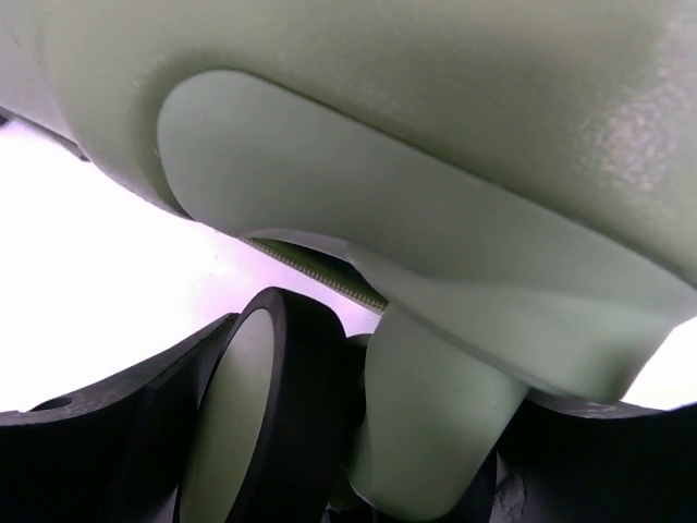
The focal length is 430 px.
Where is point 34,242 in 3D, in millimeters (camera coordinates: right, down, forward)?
(-233, -13, 311)

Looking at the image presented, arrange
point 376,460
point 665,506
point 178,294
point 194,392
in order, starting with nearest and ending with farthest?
point 665,506 < point 376,460 < point 194,392 < point 178,294

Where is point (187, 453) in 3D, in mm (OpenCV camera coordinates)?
(-35, 43, 92)

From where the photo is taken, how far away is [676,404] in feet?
0.769

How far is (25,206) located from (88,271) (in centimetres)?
7.2

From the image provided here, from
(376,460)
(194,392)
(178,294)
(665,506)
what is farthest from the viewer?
(178,294)

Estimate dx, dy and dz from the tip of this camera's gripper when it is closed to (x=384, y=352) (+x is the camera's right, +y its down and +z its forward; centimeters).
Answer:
(1.1, -0.5, -8.3)

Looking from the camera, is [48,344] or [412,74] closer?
[412,74]

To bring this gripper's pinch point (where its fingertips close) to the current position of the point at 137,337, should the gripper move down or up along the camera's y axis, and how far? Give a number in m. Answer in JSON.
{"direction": "down", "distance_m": 0.035}

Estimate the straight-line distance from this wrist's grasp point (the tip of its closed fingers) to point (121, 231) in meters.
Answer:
0.218

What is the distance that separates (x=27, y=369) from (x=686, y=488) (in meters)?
0.391

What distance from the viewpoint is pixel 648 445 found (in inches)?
1.63

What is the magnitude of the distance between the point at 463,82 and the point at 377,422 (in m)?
0.052

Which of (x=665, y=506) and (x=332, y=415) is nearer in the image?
(x=665, y=506)

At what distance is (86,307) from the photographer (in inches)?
11.96

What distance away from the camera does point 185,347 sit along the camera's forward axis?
105 mm

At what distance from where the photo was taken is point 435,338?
0.061 metres

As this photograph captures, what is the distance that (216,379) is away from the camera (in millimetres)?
97

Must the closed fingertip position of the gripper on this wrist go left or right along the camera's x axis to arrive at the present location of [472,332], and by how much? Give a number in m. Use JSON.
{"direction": "right", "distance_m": 0.022}

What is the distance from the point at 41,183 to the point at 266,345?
318 millimetres

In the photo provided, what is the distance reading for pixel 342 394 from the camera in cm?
7.4

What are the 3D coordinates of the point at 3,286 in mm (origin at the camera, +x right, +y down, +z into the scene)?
(-260, 20, 316)

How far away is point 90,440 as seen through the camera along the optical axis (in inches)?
2.36

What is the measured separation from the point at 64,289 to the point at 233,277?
13.4cm

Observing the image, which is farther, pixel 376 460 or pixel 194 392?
pixel 194 392

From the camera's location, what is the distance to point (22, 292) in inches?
12.32
